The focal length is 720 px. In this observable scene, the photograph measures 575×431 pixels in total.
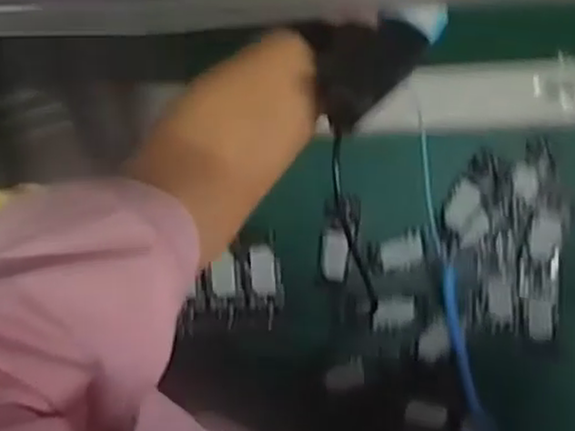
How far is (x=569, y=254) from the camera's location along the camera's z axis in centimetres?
54.3

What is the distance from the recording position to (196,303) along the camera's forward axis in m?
0.524

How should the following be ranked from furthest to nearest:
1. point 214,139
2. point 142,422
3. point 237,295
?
point 237,295
point 214,139
point 142,422

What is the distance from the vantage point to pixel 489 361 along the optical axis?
55.1cm

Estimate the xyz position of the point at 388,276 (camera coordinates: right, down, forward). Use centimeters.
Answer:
(7.7, 4.7, 55.4)

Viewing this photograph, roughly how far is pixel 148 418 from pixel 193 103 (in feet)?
0.632

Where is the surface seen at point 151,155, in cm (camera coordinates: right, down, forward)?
(-6.8, -3.0, 35.8)

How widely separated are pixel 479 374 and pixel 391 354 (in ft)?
0.222

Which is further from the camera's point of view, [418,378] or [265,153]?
[418,378]

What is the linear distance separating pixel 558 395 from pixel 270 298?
228mm

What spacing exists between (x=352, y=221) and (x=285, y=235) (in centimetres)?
5.8

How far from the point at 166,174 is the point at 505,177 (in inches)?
11.47

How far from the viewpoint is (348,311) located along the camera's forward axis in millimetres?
558

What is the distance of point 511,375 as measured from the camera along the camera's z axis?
549 mm

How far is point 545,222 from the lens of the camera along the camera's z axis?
54.1 centimetres

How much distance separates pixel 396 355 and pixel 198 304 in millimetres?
159

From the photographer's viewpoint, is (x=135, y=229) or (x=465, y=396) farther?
(x=465, y=396)

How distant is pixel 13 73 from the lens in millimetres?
550

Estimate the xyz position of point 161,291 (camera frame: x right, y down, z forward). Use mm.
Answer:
(-51, 31, 290)

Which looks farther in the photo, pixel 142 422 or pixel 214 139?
pixel 214 139

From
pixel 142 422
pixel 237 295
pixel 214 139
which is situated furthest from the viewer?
pixel 237 295

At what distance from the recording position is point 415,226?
1.803ft

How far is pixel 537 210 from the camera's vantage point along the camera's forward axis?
541mm
